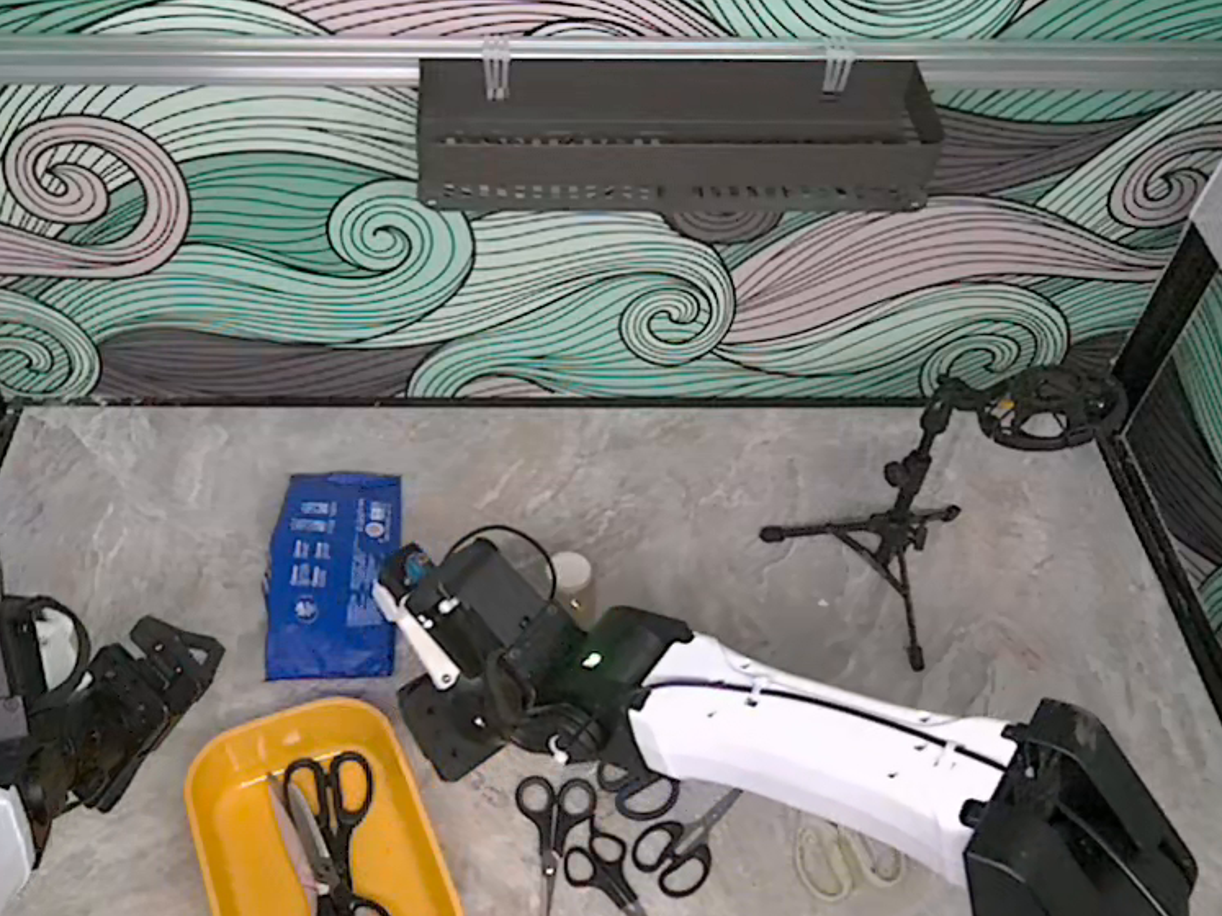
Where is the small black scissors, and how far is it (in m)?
(681, 854), 0.923 m
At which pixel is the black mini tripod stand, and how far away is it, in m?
(1077, 411), 0.835 m
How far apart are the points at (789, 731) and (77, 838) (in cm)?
63.0
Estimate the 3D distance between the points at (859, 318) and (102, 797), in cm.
84.5
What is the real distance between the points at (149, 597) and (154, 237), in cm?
34.2
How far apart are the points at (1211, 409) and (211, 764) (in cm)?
96.4
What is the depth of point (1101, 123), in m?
1.041
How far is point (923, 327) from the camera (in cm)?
121.7
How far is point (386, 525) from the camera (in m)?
1.105
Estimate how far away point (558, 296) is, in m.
1.184
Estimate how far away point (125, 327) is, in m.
1.194
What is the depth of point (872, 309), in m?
1.203
